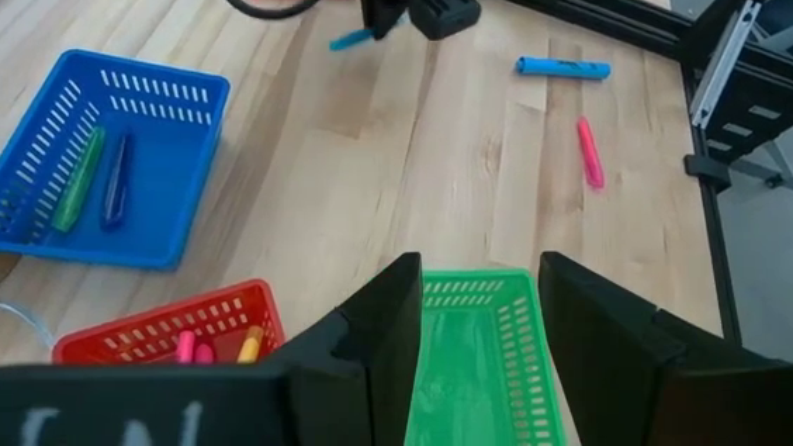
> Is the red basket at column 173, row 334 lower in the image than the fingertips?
yes
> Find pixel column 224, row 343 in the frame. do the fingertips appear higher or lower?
higher
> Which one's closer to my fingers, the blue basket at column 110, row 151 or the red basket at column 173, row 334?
the red basket
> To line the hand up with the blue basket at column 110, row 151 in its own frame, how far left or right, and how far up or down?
10.7 inches to the left / 1.2 inches down
